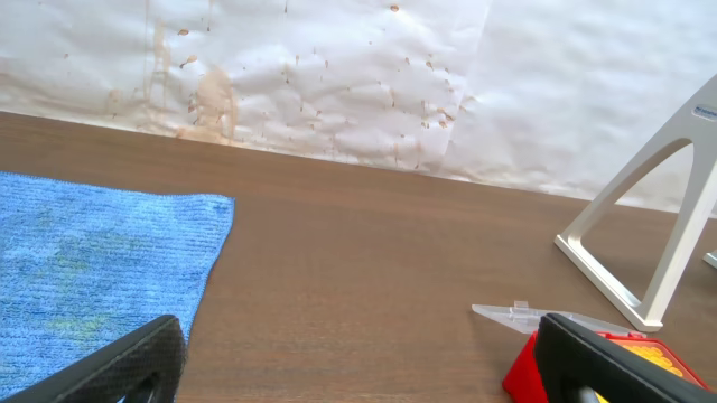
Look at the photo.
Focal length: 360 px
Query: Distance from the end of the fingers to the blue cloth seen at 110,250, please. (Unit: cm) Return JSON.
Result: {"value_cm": 32.7}
